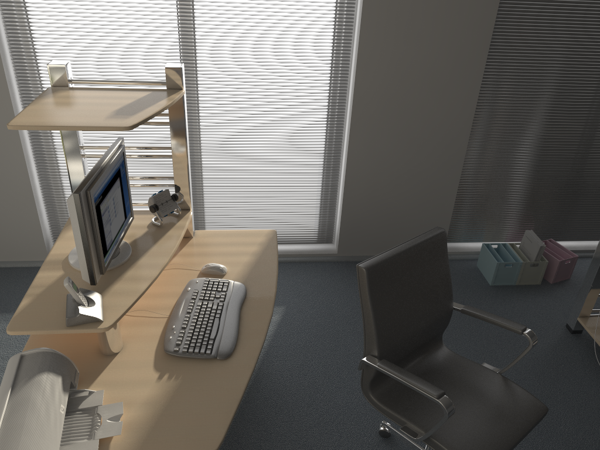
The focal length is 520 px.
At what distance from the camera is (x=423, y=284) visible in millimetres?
2083

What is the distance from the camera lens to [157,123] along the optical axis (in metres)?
2.31

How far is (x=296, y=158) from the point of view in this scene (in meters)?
3.43

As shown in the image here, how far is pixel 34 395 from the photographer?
1513 millimetres

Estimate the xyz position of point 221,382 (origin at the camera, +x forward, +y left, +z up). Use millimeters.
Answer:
(1789, 269, -542)

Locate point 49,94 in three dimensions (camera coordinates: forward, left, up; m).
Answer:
(2.07, 1.00, 0.52)

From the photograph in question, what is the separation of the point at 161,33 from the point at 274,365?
1978 millimetres

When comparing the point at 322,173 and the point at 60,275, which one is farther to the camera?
the point at 322,173

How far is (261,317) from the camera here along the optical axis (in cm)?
209

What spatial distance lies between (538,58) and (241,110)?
1891 millimetres

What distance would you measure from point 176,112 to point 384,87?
4.71 ft

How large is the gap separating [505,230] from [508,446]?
7.61ft

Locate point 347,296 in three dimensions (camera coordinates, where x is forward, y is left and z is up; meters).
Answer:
(3.42, -0.31, -0.47)

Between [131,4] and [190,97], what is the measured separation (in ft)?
1.96

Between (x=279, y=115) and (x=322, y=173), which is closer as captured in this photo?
(x=279, y=115)

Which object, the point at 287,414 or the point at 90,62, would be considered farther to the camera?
the point at 90,62

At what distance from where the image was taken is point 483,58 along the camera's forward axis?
315 cm

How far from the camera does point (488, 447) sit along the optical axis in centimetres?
184

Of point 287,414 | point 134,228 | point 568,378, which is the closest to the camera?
point 134,228

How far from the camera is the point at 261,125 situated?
329cm

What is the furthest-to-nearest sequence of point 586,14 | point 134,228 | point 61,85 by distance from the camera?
point 586,14, point 134,228, point 61,85

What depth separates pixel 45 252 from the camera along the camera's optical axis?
352 centimetres

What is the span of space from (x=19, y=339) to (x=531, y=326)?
305 cm
